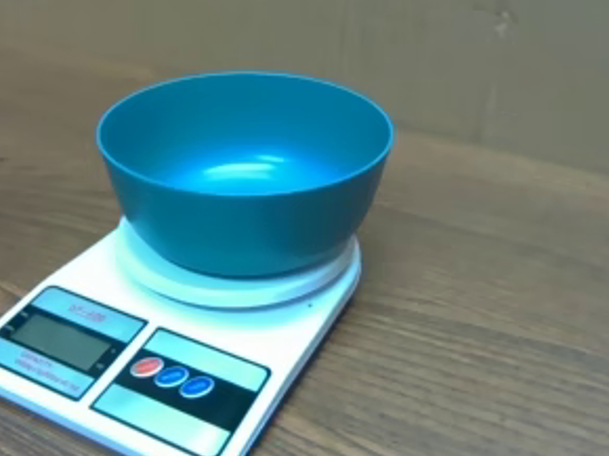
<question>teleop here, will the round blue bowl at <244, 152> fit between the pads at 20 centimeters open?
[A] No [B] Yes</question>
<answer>[B]</answer>
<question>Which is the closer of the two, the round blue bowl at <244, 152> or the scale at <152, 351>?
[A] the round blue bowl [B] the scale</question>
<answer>[B]</answer>
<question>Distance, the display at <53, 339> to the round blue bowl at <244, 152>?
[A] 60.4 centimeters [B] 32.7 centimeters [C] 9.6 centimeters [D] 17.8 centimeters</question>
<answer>[D]</answer>
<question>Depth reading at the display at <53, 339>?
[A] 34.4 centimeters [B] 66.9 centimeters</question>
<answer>[A]</answer>
